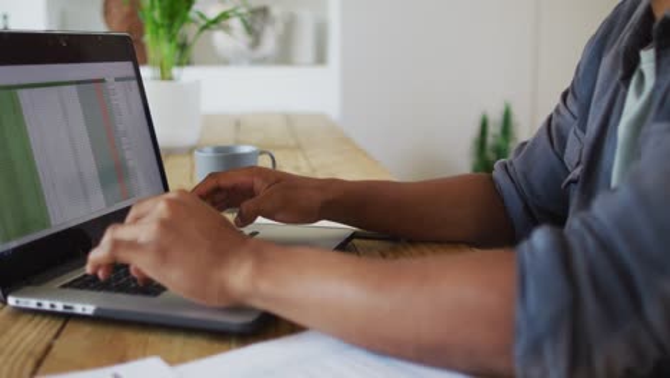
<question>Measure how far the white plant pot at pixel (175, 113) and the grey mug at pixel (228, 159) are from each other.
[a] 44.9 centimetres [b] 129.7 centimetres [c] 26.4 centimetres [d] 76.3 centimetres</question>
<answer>[a]</answer>
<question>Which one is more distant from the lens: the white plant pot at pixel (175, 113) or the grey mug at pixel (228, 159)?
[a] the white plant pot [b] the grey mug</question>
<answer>[a]</answer>
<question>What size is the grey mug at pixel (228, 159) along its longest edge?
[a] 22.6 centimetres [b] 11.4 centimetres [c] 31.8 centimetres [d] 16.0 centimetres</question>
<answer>[b]</answer>
